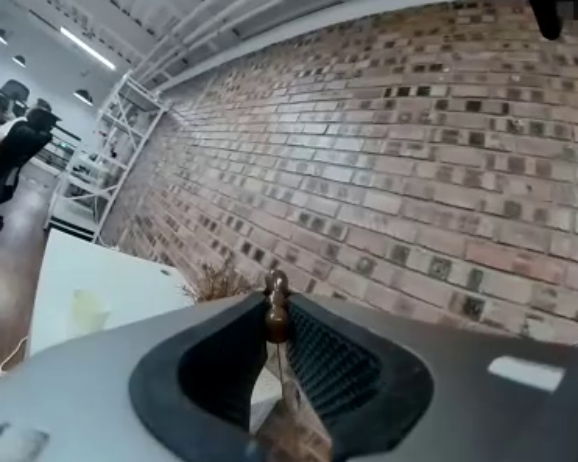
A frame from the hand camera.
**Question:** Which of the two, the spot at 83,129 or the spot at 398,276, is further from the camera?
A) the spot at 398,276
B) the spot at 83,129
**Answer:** B

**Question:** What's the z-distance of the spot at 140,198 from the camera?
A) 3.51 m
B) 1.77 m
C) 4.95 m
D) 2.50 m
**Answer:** B

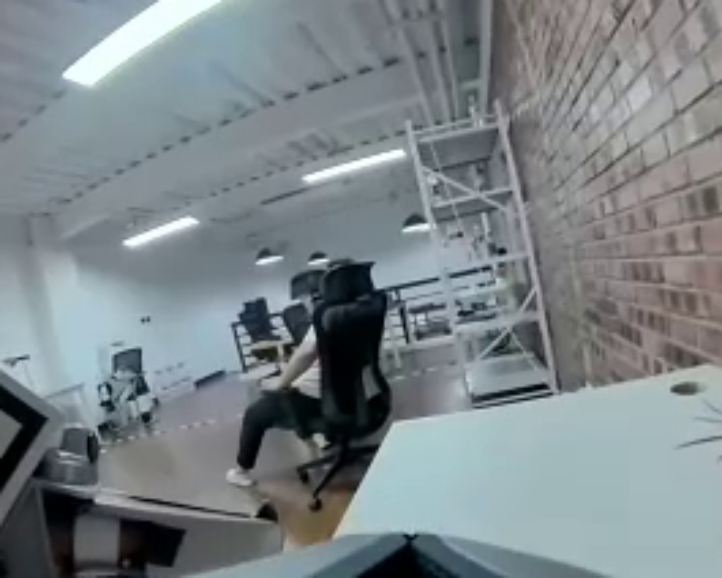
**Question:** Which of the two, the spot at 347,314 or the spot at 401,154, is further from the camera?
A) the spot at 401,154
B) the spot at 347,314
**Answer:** A

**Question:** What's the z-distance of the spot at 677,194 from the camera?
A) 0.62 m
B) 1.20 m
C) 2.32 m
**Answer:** A

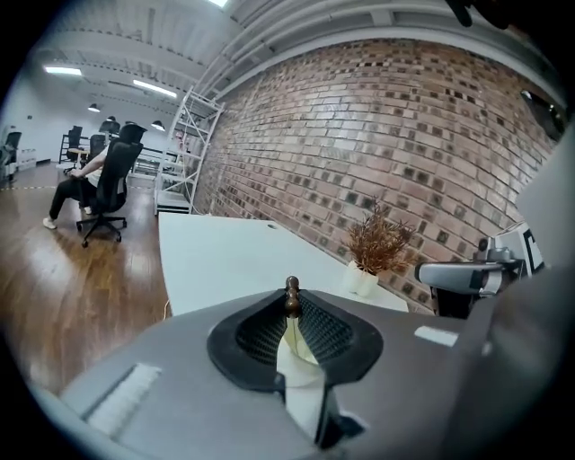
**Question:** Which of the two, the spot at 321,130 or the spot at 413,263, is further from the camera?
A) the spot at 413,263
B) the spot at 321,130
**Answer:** B

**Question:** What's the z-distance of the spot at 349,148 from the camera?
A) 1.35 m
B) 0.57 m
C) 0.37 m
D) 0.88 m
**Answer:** B

